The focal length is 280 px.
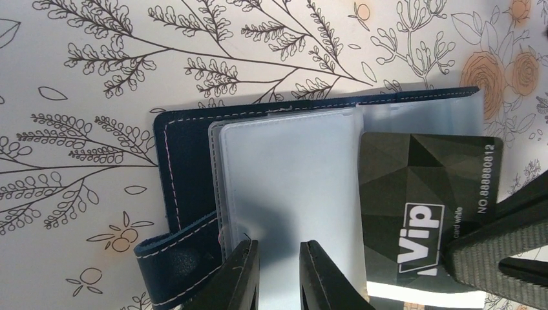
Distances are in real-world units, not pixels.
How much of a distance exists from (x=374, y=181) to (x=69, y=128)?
0.357 feet

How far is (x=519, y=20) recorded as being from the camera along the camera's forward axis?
6.43 inches

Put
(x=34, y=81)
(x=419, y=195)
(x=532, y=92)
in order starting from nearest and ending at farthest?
(x=34, y=81) < (x=419, y=195) < (x=532, y=92)

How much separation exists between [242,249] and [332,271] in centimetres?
2.8

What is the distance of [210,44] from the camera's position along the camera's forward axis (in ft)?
0.322

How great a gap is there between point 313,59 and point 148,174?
3.02 inches

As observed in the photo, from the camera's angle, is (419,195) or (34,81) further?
(419,195)

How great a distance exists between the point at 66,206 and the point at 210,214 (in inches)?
1.73

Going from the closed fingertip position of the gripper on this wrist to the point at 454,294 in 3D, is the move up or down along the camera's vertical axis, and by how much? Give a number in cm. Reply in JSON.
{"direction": "down", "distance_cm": 2.3}

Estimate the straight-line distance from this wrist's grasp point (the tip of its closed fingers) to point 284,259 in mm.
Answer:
9

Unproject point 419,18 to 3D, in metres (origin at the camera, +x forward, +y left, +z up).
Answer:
(0.134, -0.070, 0.066)

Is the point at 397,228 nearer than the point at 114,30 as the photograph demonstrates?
No

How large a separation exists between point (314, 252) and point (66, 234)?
7.7 centimetres

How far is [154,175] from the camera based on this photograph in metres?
0.095

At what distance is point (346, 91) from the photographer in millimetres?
121

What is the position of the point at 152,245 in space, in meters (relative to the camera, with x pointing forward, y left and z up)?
(0.086, 0.038, -0.028)

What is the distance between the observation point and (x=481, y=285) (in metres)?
0.106

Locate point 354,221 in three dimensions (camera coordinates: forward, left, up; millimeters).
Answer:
(114, -32, -28)

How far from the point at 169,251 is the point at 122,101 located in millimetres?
50

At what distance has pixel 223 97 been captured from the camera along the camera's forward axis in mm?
101

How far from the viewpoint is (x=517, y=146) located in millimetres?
173

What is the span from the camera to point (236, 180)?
3.62 inches

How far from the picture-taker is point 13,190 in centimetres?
8.1

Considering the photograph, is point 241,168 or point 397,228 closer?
point 241,168

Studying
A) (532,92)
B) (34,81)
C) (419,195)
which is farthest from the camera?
(532,92)

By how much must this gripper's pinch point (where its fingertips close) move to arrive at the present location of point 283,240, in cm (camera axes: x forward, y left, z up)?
(0.6, -0.1, 0.3)

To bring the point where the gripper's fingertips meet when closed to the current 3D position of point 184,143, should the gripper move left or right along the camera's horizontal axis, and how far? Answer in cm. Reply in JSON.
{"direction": "left", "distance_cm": 3.3}
